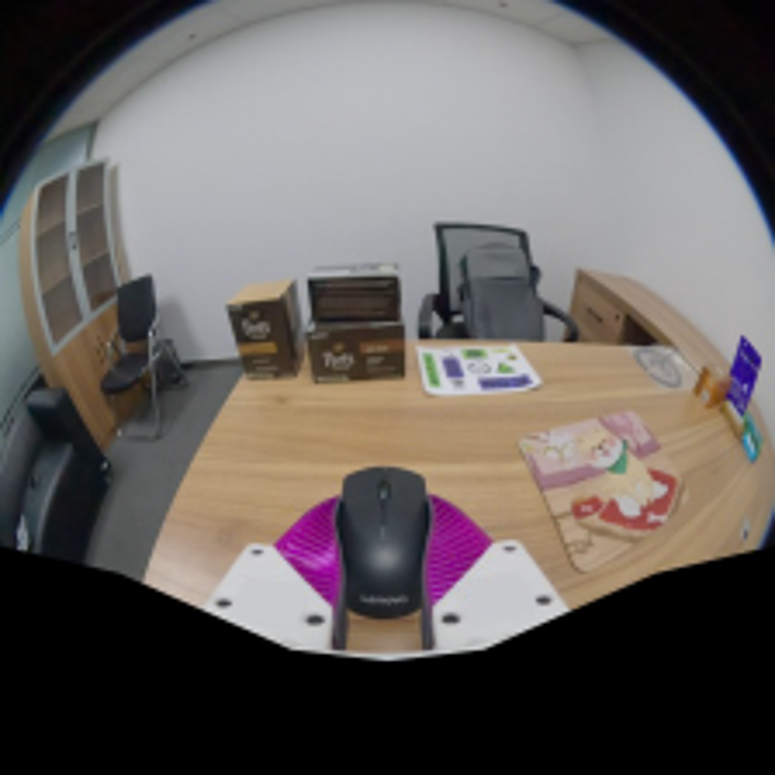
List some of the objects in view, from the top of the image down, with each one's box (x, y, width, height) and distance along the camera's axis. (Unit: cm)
black metal-frame chair: [419, 221, 159, 122]; 111.0 cm
black office chair: [419, 225, 159, 118]; 104.6 cm
black backpack: [460, 242, 87, 97]; 103.9 cm
wooden cabinet: [571, 270, 93, 76]; 103.5 cm
brown coffee box: [228, 280, 76, 101]; 43.7 cm
brown coffee box: [308, 322, 97, 62]; 44.7 cm
white printed paper sheet: [415, 346, 128, 48]; 50.7 cm
cartoon mouse pad: [519, 412, 163, 159]; 29.3 cm

